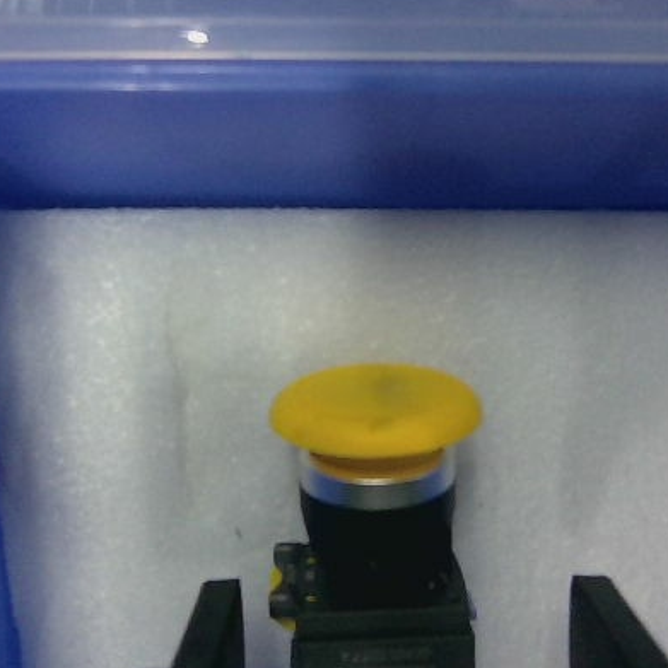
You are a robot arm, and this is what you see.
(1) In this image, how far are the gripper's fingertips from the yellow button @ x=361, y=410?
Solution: Something like 49 millimetres.
